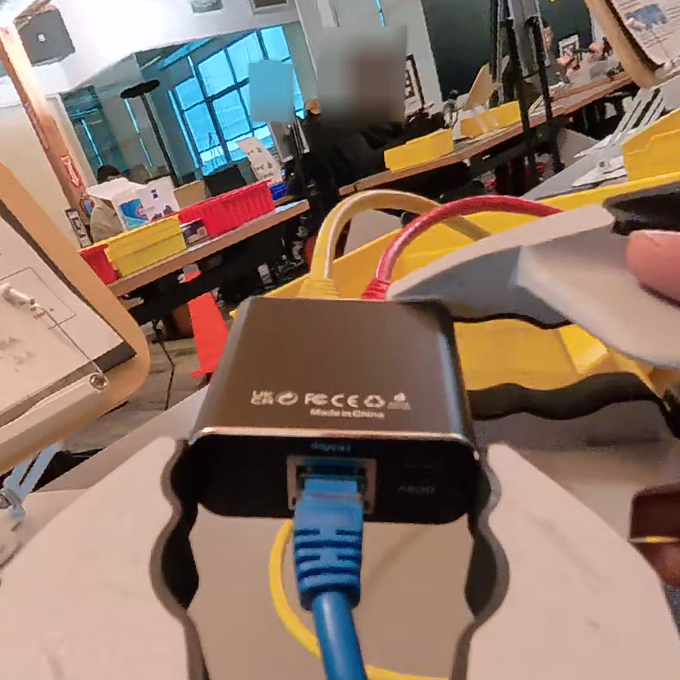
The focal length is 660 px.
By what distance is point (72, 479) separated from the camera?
61.6cm

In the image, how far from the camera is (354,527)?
0.109 m

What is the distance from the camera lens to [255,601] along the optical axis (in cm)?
32.6

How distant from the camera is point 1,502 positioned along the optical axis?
21.25 inches

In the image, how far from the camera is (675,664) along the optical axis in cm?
7.1

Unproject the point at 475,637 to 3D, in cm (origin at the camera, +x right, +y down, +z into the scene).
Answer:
(1.7, 3.7, 7.5)

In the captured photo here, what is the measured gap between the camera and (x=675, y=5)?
1277 mm

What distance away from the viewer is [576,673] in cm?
6.9

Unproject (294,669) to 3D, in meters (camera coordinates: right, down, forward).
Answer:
(-0.021, 0.148, 0.265)

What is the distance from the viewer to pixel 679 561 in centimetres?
16.9

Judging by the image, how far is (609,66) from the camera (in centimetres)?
494.8

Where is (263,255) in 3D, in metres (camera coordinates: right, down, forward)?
(-0.266, -0.233, 2.412)
